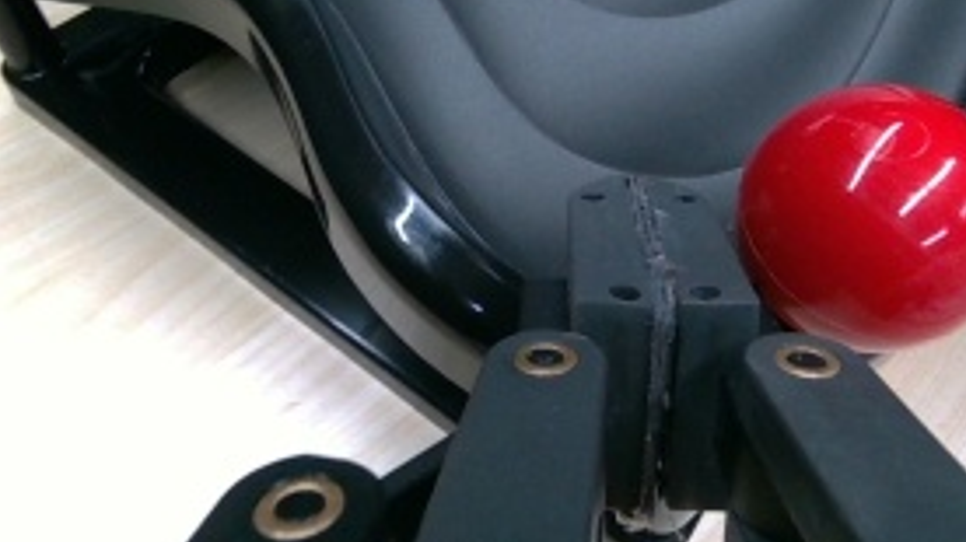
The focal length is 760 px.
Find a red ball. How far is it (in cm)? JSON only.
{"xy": [880, 201], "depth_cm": 9.7}
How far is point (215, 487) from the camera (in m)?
0.196
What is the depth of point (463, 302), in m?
0.102
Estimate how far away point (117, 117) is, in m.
0.245
